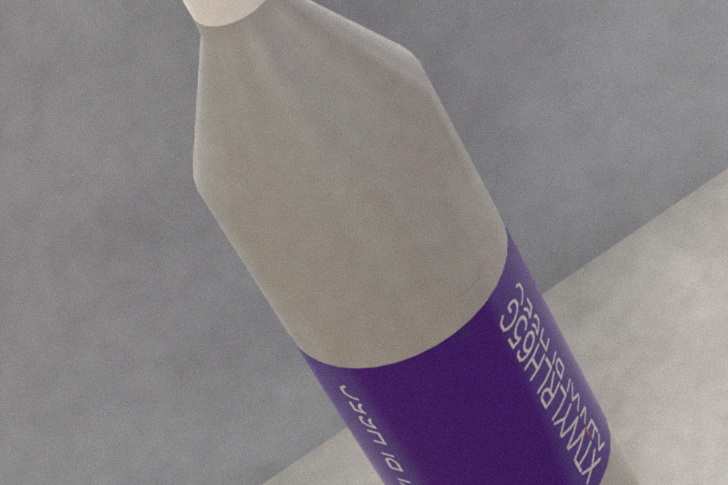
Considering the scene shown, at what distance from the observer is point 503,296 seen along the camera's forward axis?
2.860 ft

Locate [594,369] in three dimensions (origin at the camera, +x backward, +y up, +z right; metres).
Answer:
(-1.038, -0.054, 0.097)

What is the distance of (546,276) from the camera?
1.077 metres

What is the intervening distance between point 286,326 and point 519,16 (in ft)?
0.635

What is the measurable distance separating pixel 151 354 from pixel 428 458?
15.8cm

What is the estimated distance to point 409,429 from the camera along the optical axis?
0.887 m

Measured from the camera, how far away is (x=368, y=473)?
1049 millimetres

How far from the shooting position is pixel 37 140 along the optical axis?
931 millimetres

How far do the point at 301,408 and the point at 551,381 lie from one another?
0.593ft

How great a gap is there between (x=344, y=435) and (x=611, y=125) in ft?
0.581

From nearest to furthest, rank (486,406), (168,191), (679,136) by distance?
(486,406) < (168,191) < (679,136)

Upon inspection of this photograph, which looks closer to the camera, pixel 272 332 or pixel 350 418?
pixel 350 418

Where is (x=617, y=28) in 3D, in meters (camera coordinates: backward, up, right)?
(-1.021, 0.089, 0.105)

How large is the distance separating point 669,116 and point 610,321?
0.092m

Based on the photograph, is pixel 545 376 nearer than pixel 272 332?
Yes

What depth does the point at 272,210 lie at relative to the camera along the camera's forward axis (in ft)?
2.672

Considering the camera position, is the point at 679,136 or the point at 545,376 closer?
the point at 545,376

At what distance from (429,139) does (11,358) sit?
237 millimetres

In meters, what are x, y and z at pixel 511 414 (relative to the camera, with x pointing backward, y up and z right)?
(-0.893, -0.063, 0.054)

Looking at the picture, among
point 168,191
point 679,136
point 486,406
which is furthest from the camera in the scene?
point 679,136

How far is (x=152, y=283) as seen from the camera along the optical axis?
98.9cm

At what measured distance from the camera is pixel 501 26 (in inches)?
39.20

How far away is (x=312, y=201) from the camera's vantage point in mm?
810
